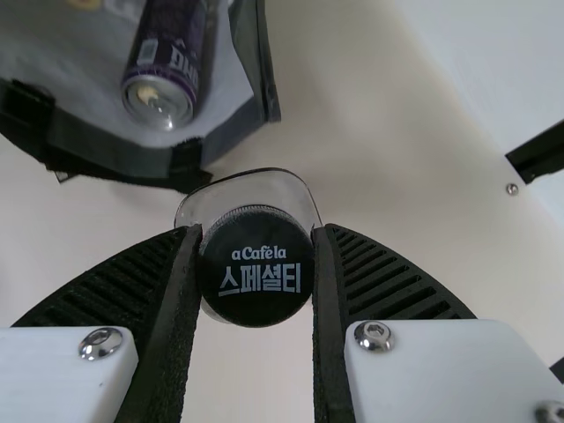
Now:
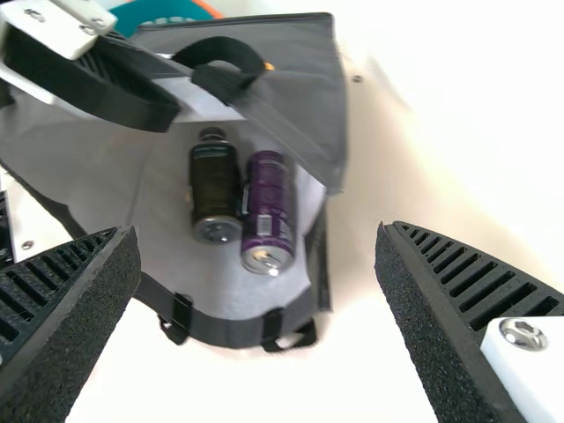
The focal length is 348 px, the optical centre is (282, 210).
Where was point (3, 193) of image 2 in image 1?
out of view
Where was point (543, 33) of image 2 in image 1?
out of view
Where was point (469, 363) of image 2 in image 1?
on the gripper
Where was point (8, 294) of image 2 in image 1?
on the gripper
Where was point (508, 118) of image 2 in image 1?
out of view
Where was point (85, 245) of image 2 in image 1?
on the gripper
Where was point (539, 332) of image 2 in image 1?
on the gripper
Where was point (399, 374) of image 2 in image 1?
hidden
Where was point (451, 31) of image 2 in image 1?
out of view
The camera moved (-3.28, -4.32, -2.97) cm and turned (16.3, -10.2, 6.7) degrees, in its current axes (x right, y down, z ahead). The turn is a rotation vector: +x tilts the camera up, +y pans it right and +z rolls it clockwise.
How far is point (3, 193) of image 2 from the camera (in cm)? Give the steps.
Match in image 1: out of view, so can't triangulate
Depth by eye ≈ 53.1 cm
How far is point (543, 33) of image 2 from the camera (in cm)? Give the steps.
Match in image 1: out of view, so can't triangulate
Depth by eye ≈ 30.6 cm
